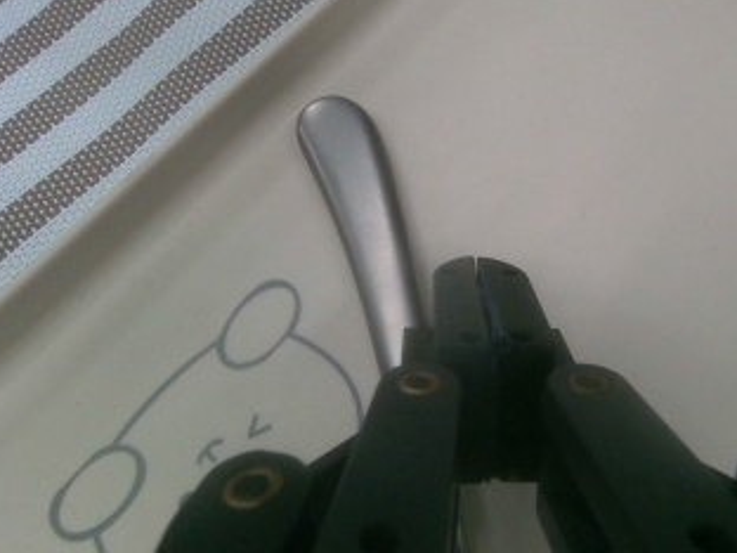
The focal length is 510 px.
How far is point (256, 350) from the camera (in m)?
0.114
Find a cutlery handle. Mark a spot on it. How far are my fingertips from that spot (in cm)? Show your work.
Where the fingertips would meet: pixel (469, 303), depth ≈ 11.4 cm
Cutlery handle: pixel (360, 211), depth ≈ 11.9 cm
Ahead = object depth - fingertip depth = 11.9 - 11.4 = 0.5 cm
Right of the fingertips ≈ -2.5 cm
Down from the fingertips ≈ -2.1 cm
Total distance = √(ahead² + right² + down²) = √(0.5² + (-2.5)² + (-2.1)²) = 3.3 cm
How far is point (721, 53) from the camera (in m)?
0.132
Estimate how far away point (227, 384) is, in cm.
11.2
